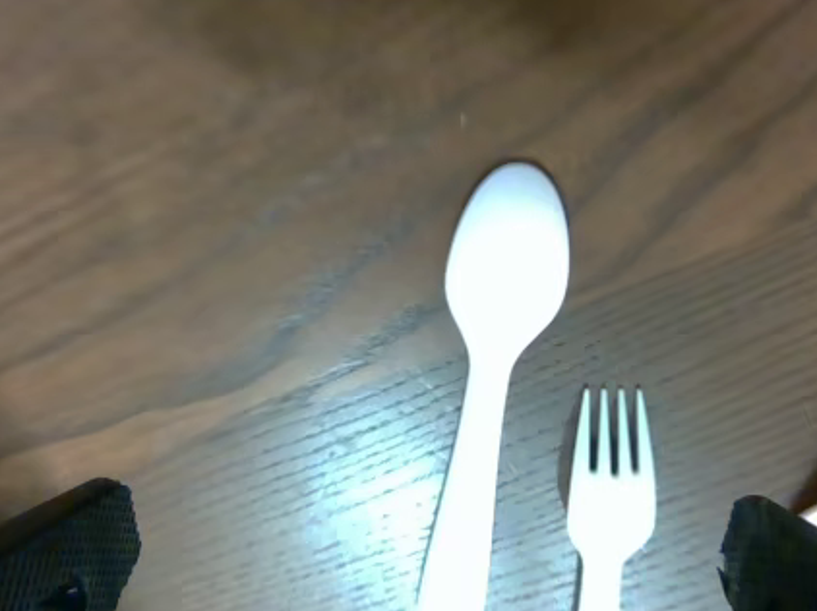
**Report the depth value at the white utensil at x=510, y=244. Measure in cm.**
approx. 17.1 centimetres

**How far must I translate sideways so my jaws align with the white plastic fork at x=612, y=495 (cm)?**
5.6 centimetres to the right

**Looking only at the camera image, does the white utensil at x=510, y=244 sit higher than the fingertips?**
yes

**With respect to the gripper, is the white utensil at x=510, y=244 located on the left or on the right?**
right

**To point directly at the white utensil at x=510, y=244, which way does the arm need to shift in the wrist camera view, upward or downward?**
up

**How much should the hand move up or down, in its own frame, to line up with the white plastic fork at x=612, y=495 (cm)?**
5.7 centimetres down

